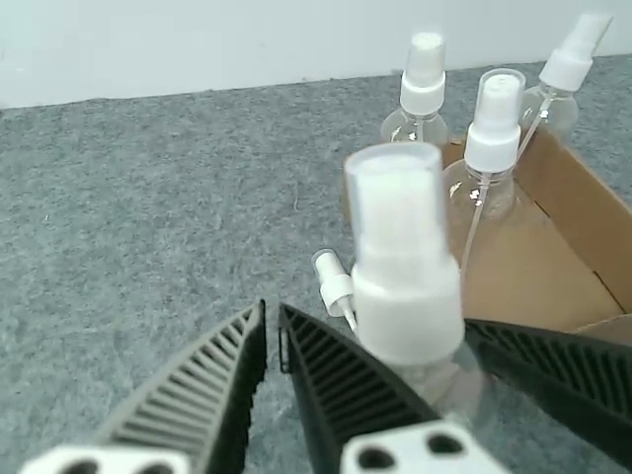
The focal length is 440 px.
the point at (256, 359) depth from viewpoint	11.3 cm
closer to camera (the point at (388, 85) vs the point at (481, 295))	the point at (481, 295)
how much farther the point at (108, 56) is than the point at (629, 265)	18.9 cm
more distant: the point at (96, 163) or the point at (547, 176)	the point at (96, 163)
the point at (256, 359) distance from the point at (108, 56)	48.6 cm
